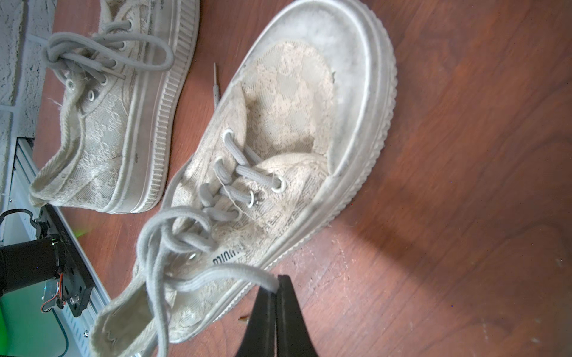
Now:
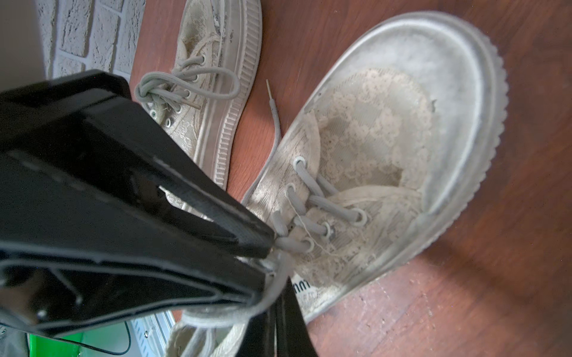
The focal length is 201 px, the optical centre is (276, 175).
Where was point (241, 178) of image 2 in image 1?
[183, 158]
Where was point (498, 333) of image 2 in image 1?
[392, 274]
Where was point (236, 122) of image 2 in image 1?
[176, 99]
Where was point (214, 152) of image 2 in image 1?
[151, 130]
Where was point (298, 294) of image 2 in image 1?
[228, 261]
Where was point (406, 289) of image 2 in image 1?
[328, 249]
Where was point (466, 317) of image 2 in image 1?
[372, 266]
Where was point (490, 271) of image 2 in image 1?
[388, 225]
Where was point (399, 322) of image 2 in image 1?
[324, 278]
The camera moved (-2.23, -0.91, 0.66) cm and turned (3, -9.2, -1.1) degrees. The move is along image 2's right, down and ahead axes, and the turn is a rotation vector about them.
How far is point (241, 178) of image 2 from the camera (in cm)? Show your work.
Same point in image 1: (183, 158)
Lens distortion: small
With the camera's turn undone = (183, 158) rotated by (-3, 9.2, 1.1) degrees = (220, 168)
Disparity in x = 220 - 241 = -21 px
Pixels from centre = 220 - 276 = -56 px
Depth = (focal length · move right - pixels from centre · move ahead) / disparity = (201 · (-2.23) - (-56) · 0.66) / (-21) = (-448.23 - (-36.96)) / (-21) = -411.27 / (-21) = 19.6 cm
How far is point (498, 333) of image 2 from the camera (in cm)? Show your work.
Same point in image 1: (392, 274)
Lens distortion: small, but non-square pixels can throw off triangulation
Depth ≈ 10.0 cm
